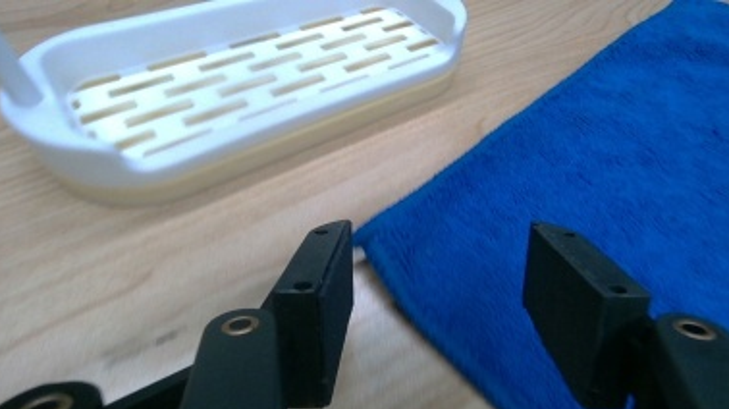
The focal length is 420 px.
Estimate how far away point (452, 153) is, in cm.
16.7
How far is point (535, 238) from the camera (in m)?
0.094
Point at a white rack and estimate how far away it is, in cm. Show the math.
Location: (232, 87)
Edge pixels: (22, 135), (462, 44)
Size in pixels = sqrt((462 - 22)^2 + (135 - 44)^2) = 449 px
Real size ≈ 15.3 cm
Depth = focal length * real size / size in pixels = 420 * 15.3 / 449 = 14.3 cm
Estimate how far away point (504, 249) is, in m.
0.138
